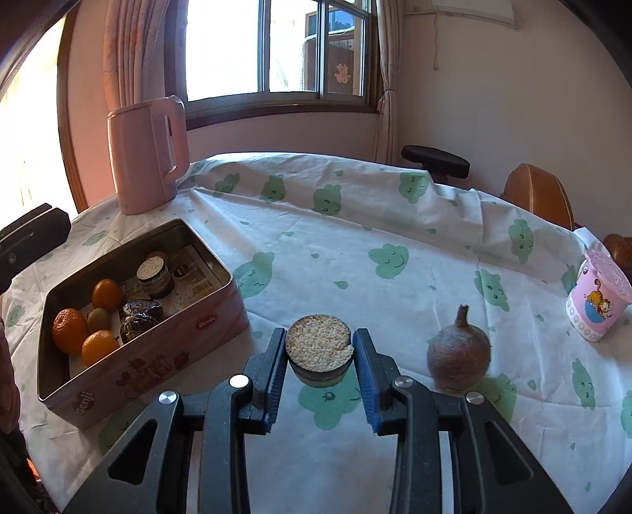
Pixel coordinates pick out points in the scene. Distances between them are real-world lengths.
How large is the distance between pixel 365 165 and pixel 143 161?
1.291 ft

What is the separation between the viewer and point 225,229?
29.5 centimetres

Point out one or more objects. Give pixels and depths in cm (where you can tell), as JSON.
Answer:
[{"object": "pink kettle", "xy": [146, 154], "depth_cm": 31.8}, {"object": "pink tin", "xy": [158, 356], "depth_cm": 13.1}, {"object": "brown pomegranate-like fruit", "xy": [458, 356], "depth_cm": 12.6}, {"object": "pink cartoon cup", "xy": [599, 297]}, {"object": "kiwi", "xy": [98, 318]}]

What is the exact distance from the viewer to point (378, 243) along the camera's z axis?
28.3 centimetres

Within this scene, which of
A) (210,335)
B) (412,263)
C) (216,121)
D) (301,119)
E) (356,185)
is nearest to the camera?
(210,335)

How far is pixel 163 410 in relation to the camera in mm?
55

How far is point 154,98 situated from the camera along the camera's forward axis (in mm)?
669

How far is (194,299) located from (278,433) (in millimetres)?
142

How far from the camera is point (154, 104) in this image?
269 mm

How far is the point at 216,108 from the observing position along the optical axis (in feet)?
3.257

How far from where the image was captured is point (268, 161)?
37.7cm

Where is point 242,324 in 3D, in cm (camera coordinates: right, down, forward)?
(-6.0, 4.0, 18.0)

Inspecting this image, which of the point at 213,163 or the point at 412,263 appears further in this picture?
the point at 213,163

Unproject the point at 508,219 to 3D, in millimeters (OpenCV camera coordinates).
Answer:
(267, -74, 258)

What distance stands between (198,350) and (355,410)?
0.118 metres

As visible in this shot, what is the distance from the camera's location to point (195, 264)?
0.792 feet

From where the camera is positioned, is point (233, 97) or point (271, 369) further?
point (233, 97)

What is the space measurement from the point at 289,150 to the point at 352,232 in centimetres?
138.0
